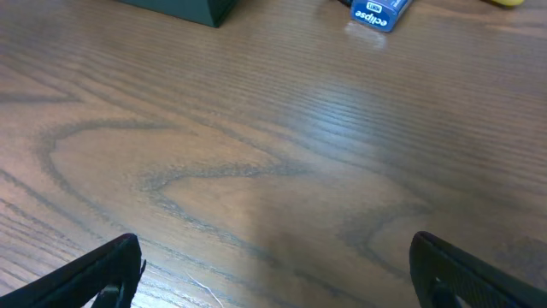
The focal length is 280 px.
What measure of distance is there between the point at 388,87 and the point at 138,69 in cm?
20.8

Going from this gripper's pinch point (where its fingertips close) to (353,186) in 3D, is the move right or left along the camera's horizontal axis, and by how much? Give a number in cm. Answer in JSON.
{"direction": "right", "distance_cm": 5.5}

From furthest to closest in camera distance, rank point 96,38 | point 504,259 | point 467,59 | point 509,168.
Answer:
point 96,38 → point 467,59 → point 509,168 → point 504,259

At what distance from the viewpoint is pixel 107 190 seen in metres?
0.19

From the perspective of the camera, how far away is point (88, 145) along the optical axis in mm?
207

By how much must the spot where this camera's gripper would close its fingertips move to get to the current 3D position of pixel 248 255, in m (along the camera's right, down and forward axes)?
(-0.014, 0.028, 0.075)

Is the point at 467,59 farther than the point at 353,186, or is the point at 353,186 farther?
the point at 467,59

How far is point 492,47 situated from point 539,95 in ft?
0.17

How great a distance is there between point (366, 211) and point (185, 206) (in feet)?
0.39

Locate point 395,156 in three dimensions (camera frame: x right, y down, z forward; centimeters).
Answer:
(8.7, 0.3, 19.3)

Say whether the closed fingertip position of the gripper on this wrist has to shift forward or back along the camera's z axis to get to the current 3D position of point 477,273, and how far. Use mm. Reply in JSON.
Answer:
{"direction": "back", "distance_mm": 29}

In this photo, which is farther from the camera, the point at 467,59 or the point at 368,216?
the point at 467,59

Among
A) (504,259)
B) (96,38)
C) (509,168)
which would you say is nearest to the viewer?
(504,259)

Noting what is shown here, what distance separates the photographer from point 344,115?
0.21 metres

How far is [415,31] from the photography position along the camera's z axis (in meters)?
0.24

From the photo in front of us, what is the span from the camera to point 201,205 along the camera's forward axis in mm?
184

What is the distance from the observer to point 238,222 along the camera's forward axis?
0.18m

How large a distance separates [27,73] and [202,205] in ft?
0.68

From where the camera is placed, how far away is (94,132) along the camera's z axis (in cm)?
21.2

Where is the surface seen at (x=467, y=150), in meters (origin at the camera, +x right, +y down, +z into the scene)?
(0.138, -0.002, 0.192)

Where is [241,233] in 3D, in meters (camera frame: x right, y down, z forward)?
(-0.019, 0.051, 0.176)

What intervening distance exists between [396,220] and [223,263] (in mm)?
111

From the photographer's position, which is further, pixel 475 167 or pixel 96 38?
pixel 96 38

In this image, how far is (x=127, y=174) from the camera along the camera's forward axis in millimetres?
196

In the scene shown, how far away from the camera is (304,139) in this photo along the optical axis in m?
0.20

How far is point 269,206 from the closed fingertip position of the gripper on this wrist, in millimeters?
87

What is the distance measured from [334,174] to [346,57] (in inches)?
4.17
